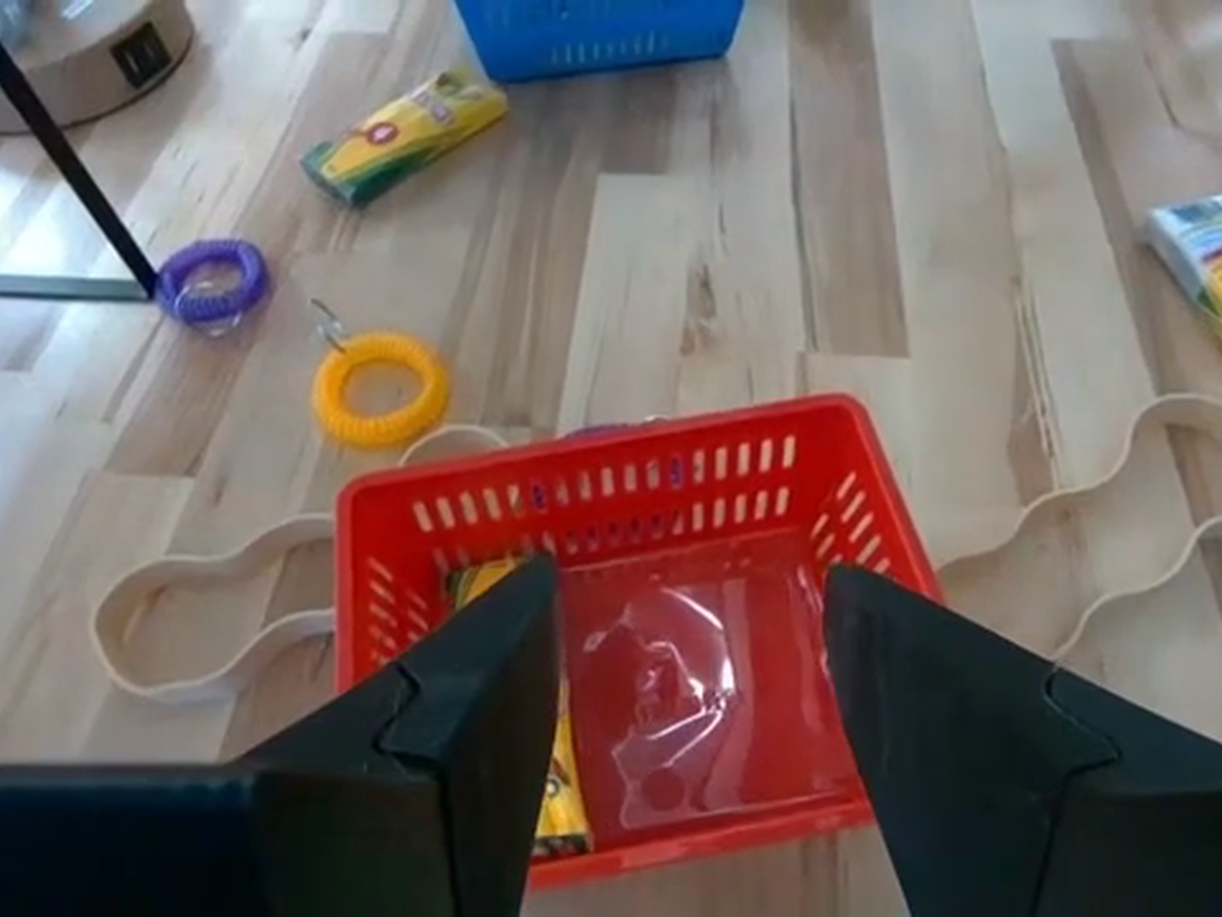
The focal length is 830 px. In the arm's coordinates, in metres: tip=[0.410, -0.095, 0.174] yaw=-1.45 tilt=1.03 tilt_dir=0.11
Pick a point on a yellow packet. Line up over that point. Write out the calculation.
Yellow packet: pixel (563, 811)
Spot straight below the gripper: (658, 841)
Offset right in the image: about -0.022 m
Offset up in the image: about 0.007 m
Image right, in the arm's axes = (cos(yaw), sin(yaw)) = (cos(-1.45), sin(-1.45)) = (0.121, -0.993)
Image up, in the arm's axes = (-sin(yaw), cos(yaw)) = (0.993, 0.121)
Move = offset right * image right + offset up * image up = -0.022 * (0.121, -0.993) + 0.007 * (0.993, 0.121) = (0.004, 0.023) m
New position = tip + move = (0.410, -0.095) + (0.004, 0.023) = (0.414, -0.072) m
Distance to move = sqrt(0.004^2 + 0.023^2) = 0.023 m
Lined up already (within 0.02 m)? 0.023 >= 0.02, so no
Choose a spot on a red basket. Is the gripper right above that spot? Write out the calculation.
Red basket: pixel (637, 648)
Spot straight below the gripper: (658, 841)
Offset right in the image: about -0.003 m
Offset up in the image: about 0.066 m
Image right, in the arm's axes = (cos(yaw), sin(yaw)) = (cos(-1.45), sin(-1.45)) = (0.121, -0.993)
Image up, in the arm's axes = (-sin(yaw), cos(yaw)) = (0.993, 0.121)
Move = offset right * image right + offset up * image up = -0.003 * (0.121, -0.993) + 0.066 * (0.993, 0.121) = (0.065, 0.011) m
New position = tip + move = (0.410, -0.095) + (0.065, 0.011) = (0.475, -0.084) m
Distance to move = sqrt(0.065^2 + 0.011^2) = 0.066 m
Lined up (within 0.02 m)? 0.066 >= 0.02, so no
